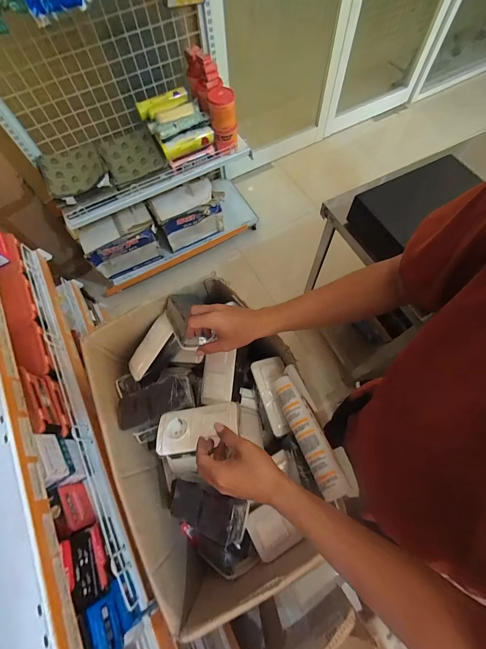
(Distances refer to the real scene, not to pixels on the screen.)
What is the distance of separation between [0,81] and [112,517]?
5.072 feet

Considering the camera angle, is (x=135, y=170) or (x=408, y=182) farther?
(x=135, y=170)

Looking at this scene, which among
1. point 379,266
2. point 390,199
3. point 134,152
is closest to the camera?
point 379,266

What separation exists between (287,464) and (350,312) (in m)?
0.332

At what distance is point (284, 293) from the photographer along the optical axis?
2294 millimetres

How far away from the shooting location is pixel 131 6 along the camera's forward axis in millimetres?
1099

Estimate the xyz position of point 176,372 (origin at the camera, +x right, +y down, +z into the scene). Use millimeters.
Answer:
(-167, 120, 714)

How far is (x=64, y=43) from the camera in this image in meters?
1.093

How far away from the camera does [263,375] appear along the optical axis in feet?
1.894

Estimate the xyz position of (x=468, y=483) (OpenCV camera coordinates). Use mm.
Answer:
(211, 148, 268)

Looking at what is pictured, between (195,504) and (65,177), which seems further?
(65,177)

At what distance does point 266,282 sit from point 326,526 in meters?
1.964

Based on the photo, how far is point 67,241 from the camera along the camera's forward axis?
1.658 meters

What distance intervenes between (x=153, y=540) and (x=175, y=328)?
0.380 meters

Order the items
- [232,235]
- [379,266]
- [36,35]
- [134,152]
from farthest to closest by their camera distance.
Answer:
[232,235]
[134,152]
[36,35]
[379,266]

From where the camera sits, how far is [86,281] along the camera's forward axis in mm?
1808

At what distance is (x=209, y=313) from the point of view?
0.473 metres

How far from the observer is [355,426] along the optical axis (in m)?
0.520

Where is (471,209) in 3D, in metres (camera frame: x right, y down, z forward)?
(0.236, -0.119, 0.296)

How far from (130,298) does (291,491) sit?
5.586 ft

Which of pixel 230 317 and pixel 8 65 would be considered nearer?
pixel 230 317

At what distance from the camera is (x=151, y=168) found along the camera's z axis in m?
1.252

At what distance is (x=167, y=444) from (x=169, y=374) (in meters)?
0.228
